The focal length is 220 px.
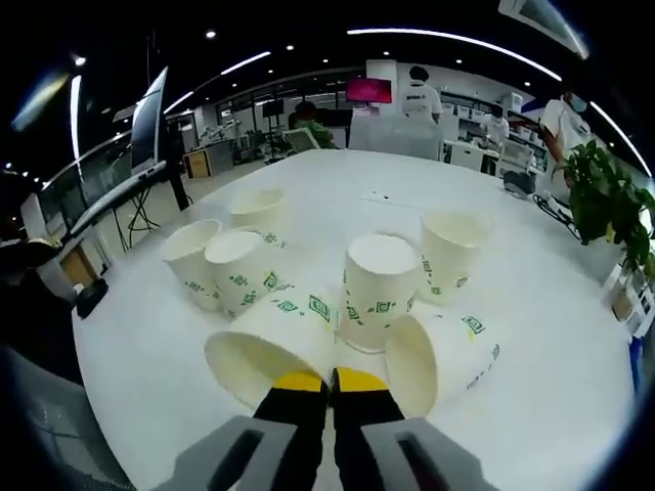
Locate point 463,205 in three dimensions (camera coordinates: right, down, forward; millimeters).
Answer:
(314, -133, 418)

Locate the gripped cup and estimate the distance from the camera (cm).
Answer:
(271, 343), 8.5 cm

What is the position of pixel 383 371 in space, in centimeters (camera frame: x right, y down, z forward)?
(4.5, 9.0, 15.6)

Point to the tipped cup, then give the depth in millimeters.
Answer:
[438, 353], 98 millimeters

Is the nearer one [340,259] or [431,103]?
[340,259]

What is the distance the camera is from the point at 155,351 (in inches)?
6.52

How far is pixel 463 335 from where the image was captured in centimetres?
11.0

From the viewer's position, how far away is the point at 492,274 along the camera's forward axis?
0.234 meters

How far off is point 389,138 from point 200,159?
4378mm

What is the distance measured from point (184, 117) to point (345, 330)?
6368 millimetres

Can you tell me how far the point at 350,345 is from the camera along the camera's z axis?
0.587 ft

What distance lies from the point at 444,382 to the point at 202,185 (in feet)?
14.201

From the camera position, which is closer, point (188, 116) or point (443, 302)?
point (443, 302)

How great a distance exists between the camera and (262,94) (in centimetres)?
401.1

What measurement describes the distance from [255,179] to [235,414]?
66.1cm

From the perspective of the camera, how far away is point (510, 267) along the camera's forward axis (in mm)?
241

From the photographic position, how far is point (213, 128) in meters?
3.721

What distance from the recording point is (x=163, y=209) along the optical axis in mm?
2663

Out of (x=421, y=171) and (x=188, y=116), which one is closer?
(x=421, y=171)

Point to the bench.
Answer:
[553,338]
